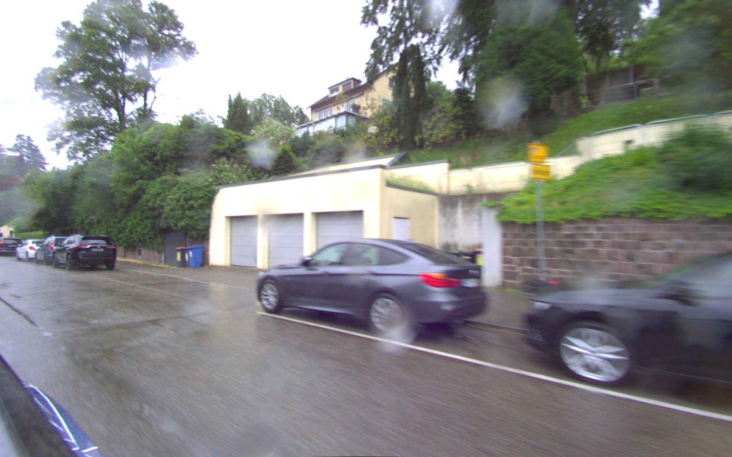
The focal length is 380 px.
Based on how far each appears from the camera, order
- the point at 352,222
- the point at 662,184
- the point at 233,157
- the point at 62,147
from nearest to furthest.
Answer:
the point at 662,184 < the point at 352,222 < the point at 233,157 < the point at 62,147

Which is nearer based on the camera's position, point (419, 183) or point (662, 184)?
point (662, 184)

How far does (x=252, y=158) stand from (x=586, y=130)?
1530 centimetres

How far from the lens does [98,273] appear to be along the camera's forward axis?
1649cm

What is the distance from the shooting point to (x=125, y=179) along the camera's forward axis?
2166 cm

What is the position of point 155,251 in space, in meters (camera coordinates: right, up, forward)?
(-12.22, -1.39, 22.73)

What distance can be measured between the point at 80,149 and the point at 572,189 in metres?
35.9

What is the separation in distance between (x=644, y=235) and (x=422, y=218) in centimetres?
760

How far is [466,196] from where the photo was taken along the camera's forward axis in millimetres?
14650

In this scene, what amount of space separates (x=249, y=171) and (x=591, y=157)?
15078 mm

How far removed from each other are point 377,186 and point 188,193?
1074 cm

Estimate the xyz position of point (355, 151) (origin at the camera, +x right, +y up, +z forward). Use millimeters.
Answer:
(-336, 4842, 25098)

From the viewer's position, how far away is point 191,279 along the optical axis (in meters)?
14.1

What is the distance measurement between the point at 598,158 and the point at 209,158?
17.8 m

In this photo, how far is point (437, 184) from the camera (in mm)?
16553

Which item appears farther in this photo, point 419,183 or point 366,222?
point 419,183

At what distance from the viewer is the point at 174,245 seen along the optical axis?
71.0 ft

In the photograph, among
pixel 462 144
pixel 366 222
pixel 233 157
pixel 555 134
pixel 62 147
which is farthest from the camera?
pixel 62 147

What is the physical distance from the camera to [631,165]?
31.7 ft

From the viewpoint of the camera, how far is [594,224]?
28.0 ft

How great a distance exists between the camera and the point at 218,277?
14546 mm

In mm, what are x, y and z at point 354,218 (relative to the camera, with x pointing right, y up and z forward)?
(-197, 301, 13477)
